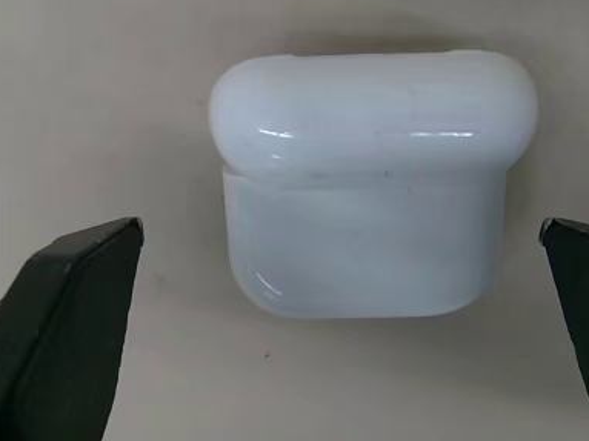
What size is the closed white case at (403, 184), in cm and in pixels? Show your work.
True size ≈ 4.6 cm
Edge pixels: (225, 189), (505, 182)
Size in the image = √((505 - 225)² + (189 - 182)²) = 280 px
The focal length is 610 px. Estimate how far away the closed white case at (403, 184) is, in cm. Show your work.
Distance = focal length · true size / size in the image = 610 · 4.6 / 280 = 10.0 cm
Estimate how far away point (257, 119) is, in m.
0.09
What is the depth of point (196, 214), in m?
0.11
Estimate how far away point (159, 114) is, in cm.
11.0
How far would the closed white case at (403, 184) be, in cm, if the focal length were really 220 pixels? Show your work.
Distance = focal length · true size / size in the image = 220 · 4.6 / 280 = 3.6 cm
